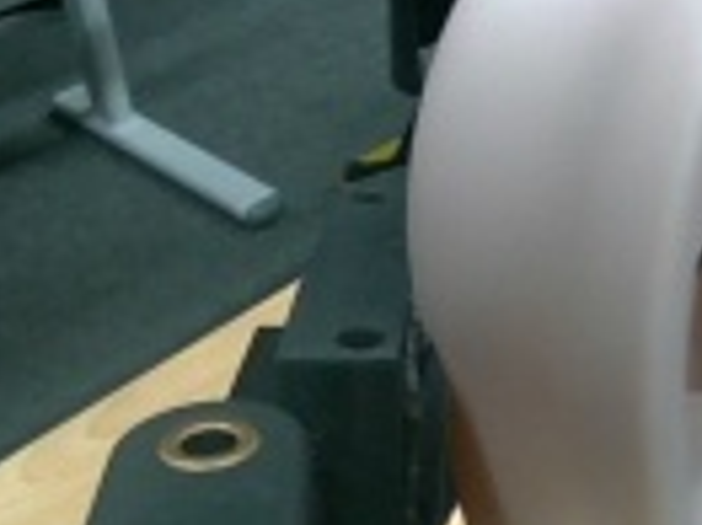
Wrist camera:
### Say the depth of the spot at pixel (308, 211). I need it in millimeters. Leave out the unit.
1689

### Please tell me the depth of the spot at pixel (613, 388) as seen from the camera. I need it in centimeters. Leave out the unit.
7.5

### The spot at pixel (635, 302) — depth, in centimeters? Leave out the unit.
7.3

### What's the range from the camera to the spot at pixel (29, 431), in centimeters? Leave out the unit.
140.9

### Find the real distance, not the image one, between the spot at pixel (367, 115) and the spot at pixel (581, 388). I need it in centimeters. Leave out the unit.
182.5

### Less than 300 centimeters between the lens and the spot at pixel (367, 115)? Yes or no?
Yes

